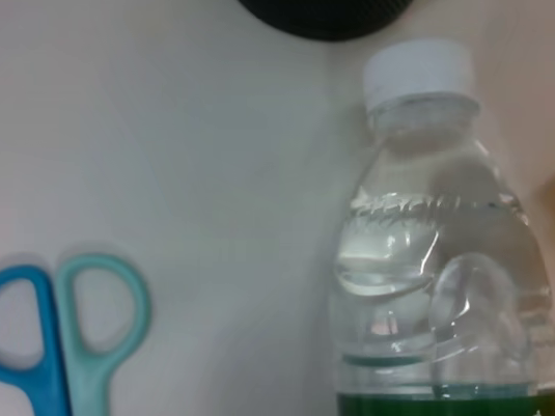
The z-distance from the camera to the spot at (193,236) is 7.8 in.
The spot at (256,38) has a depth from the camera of 8.5 in.
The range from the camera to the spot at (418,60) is 7.3 in.
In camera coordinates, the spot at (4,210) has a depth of 7.7 in.
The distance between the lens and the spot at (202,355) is 7.5 in.
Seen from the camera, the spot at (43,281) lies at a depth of 7.5 in.
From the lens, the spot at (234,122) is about 8.2 in away.
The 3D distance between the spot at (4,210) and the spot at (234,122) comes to 3.0 in.
